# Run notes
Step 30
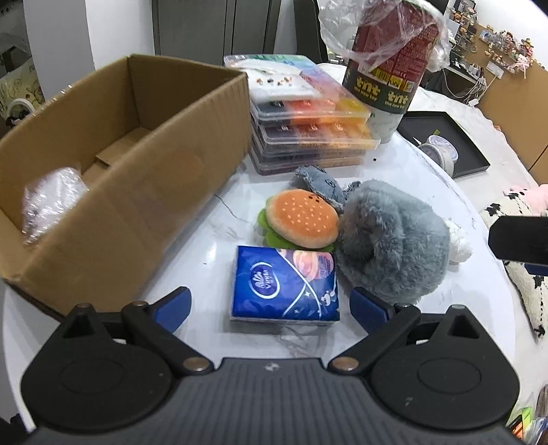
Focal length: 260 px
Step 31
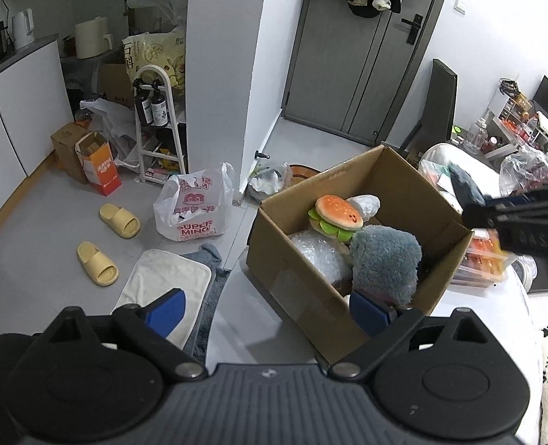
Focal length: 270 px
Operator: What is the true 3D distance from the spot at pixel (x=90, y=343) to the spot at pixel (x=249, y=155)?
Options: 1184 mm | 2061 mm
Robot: 1184 mm
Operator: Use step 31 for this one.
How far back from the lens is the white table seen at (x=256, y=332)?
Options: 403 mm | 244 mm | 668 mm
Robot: 244 mm
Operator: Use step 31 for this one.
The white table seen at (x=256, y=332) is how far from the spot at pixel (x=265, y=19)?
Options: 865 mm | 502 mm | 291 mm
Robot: 865 mm
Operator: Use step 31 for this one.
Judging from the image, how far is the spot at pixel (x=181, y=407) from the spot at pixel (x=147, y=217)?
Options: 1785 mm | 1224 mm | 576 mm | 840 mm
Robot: 1224 mm
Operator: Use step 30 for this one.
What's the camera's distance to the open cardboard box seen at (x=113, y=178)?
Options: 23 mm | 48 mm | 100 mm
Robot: 100 mm
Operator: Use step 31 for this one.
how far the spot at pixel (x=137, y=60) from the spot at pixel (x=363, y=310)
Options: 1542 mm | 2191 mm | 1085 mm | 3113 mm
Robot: 1085 mm
